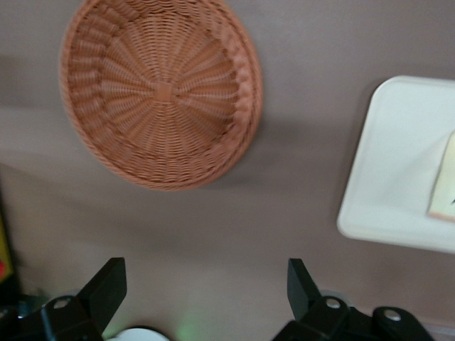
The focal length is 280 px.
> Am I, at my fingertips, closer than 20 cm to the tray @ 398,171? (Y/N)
N.
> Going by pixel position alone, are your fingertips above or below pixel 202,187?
Below.
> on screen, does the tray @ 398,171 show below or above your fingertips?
Above.
